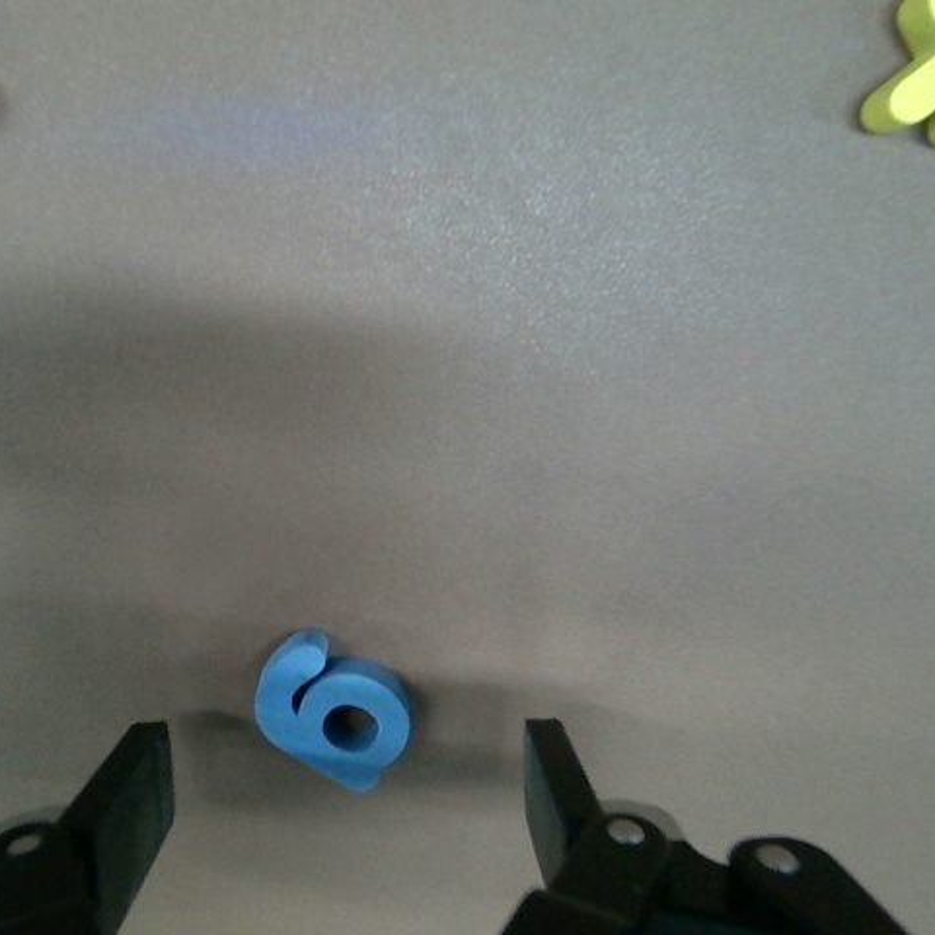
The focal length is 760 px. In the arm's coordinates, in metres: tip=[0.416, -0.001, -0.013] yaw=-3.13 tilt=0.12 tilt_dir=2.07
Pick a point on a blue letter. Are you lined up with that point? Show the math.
Blue letter: pixel (337, 715)
Going straight down, the gripper lands at: (347, 744)
Gap right in the image ≈ -0.002 m
Gap up in the image ≈ 0.012 m
Image right, in the arm's axes = (cos(yaw), sin(yaw)) = (cos(-3.13), sin(-3.13)) = (-1.000, -0.012)
Image up, in the arm's axes = (-sin(yaw), cos(yaw)) = (0.012, -1.000)
Move = gap right × image right + gap up × image up = -0.002 × (-1.000, -0.012) + 0.012 × (0.012, -1.000) = (0.002, -0.012) m
Goal = tip + move = (0.416, -0.001) + (0.002, -0.012) = (0.418, -0.013) m
Distance to move = √(0.002² + (-0.012)²) = 0.012 m
Lined up (within 0.02 m)? 0.012 < 0.02, so yes
